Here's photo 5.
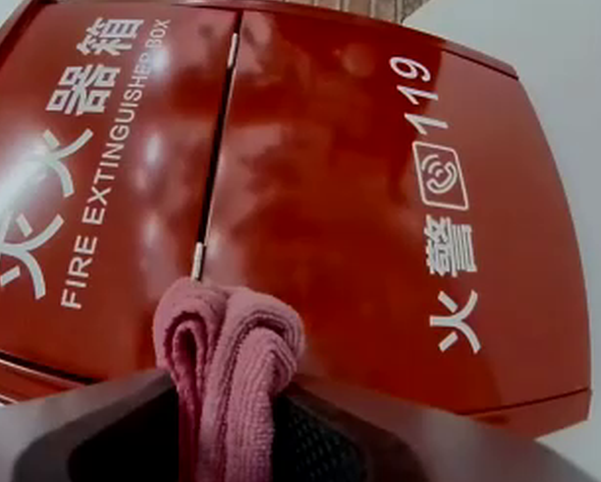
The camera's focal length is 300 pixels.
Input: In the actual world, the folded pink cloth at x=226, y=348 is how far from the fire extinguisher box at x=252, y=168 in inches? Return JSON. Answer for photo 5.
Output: {"answer_in": 4.2}
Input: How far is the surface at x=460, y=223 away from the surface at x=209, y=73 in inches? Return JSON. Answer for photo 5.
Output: {"answer_in": 7.5}
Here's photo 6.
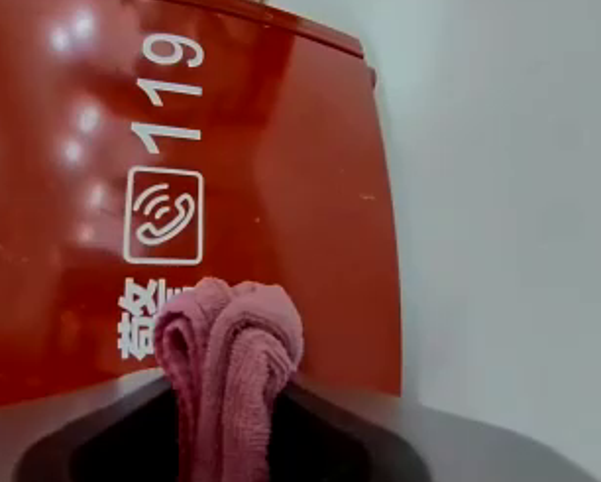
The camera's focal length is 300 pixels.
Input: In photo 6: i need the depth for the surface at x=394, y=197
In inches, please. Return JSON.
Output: {"answer_in": 9.3}
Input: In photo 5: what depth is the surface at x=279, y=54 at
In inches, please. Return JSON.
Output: {"answer_in": 7.7}
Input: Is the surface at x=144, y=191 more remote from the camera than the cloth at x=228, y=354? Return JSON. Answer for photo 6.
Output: {"answer": true}
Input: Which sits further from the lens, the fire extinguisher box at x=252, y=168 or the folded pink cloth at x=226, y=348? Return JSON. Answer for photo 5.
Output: {"answer": "fire extinguisher box"}
